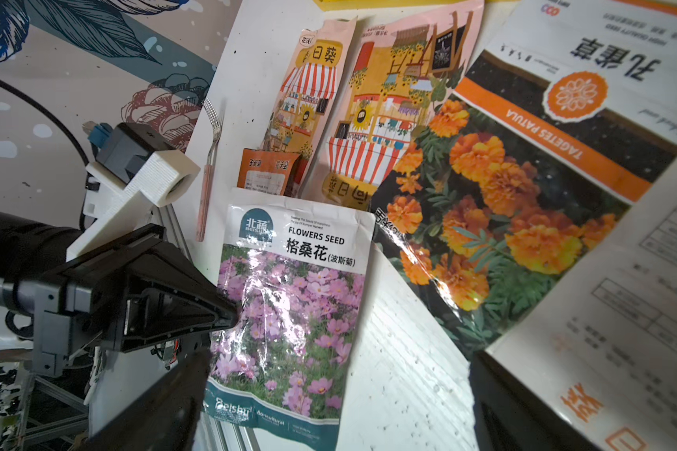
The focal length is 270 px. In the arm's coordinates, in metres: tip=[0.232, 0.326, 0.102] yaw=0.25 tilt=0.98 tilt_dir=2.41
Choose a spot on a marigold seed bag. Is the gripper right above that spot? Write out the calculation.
Marigold seed bag: at (487, 183)
Spot straight below the gripper: (433, 337)
Error right in the image: about 0.042 m
Error up in the image: about 0.081 m
Image right, in the arm's axes = (cos(yaw), sin(yaw)) = (cos(0.25), sin(0.25)) = (0.969, 0.247)
Image up, in the arm's axes = (-sin(yaw), cos(yaw)) = (-0.247, 0.969)
Move = error right * image right + error up * image up = 0.042 * (0.969, 0.247) + 0.081 * (-0.247, 0.969) = (0.021, 0.089) m
New position = tip + move = (0.232, 0.326) + (0.021, 0.089) = (0.253, 0.415) m
Distance to move = sqrt(0.021^2 + 0.089^2) = 0.091 m
Lined up (within 0.02 m)? 0.091 >= 0.02, so no
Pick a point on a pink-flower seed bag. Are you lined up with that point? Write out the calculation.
Pink-flower seed bag: at (291, 305)
Spot straight below the gripper: (433, 337)
Error right in the image: about -0.091 m
Error up in the image: about 0.016 m
Image right, in the arm's axes = (cos(yaw), sin(yaw)) = (cos(0.25), sin(0.25)) = (0.969, 0.247)
Image up, in the arm's axes = (-sin(yaw), cos(yaw)) = (-0.247, 0.969)
Move = error right * image right + error up * image up = -0.091 * (0.969, 0.247) + 0.016 * (-0.247, 0.969) = (-0.092, -0.007) m
New position = tip + move = (0.232, 0.326) + (-0.092, -0.007) = (0.140, 0.319) m
Distance to move = sqrt((-0.092)^2 + (-0.007)^2) = 0.092 m
Lined up (within 0.02 m)? 0.092 >= 0.02, so no
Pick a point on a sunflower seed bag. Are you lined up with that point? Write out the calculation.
Sunflower seed bag: at (307, 97)
Spot straight below the gripper: (433, 337)
Error right in the image: about -0.110 m
Error up in the image: about 0.214 m
Image right, in the arm's axes = (cos(yaw), sin(yaw)) = (cos(0.25), sin(0.25)) = (0.969, 0.247)
Image up, in the arm's axes = (-sin(yaw), cos(yaw)) = (-0.247, 0.969)
Move = error right * image right + error up * image up = -0.110 * (0.969, 0.247) + 0.214 * (-0.247, 0.969) = (-0.159, 0.180) m
New position = tip + move = (0.232, 0.326) + (-0.159, 0.180) = (0.073, 0.506) m
Distance to move = sqrt((-0.159)^2 + 0.180^2) = 0.240 m
Lined up (within 0.02 m)? 0.240 >= 0.02, so no
